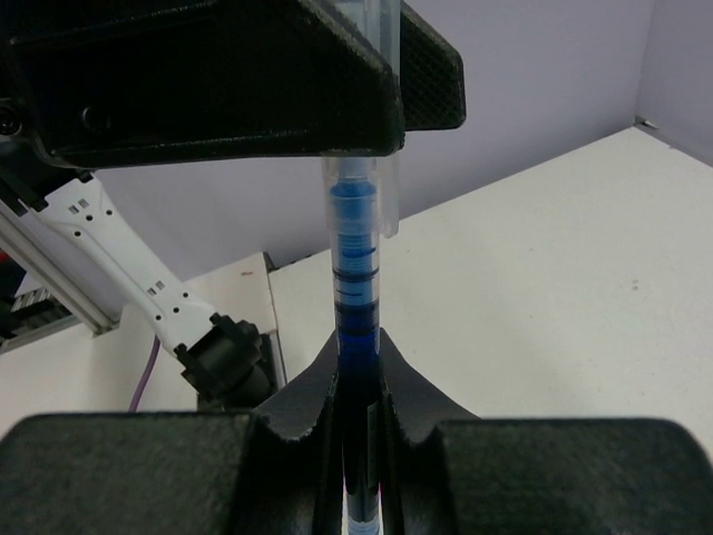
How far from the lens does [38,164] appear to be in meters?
0.396

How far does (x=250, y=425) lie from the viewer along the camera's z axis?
34 mm

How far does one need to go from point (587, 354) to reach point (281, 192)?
0.504 meters

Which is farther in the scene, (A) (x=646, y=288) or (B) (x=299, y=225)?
(B) (x=299, y=225)

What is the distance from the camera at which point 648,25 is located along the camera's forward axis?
714mm

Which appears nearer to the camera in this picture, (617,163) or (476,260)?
(476,260)

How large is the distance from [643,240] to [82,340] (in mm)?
892

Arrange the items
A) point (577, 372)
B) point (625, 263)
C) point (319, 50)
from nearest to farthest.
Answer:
point (319, 50), point (577, 372), point (625, 263)

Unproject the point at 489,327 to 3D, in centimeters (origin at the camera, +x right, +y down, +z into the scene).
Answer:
(15.9, 6.7, 55.9)

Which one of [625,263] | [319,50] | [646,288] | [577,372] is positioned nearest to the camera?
[319,50]

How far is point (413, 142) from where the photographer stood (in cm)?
72.8

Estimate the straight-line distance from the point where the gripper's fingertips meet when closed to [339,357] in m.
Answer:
0.049

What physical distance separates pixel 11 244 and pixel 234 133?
0.729 m

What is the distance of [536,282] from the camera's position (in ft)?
1.936

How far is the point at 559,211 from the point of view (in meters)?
0.676

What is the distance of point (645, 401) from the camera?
44.6cm

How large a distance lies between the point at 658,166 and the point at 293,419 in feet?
2.623

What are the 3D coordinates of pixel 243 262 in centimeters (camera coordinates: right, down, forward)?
(-21.5, -2.1, 77.2)

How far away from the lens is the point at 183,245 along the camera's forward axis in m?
0.729

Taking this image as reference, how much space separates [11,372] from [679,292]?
39.76 inches

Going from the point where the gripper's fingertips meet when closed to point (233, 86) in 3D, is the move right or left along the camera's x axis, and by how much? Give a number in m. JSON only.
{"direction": "left", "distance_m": 0.021}

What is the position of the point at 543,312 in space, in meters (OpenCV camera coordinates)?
(0.225, 0.049, 0.553)

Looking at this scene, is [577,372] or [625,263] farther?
[625,263]

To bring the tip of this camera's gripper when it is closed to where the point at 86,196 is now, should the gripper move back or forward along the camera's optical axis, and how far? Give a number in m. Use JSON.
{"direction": "forward", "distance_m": 0.268}

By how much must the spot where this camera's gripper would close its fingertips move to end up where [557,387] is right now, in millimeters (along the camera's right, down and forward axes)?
(214, 107, 332)

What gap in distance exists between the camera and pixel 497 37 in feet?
2.159

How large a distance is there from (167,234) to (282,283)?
0.661ft
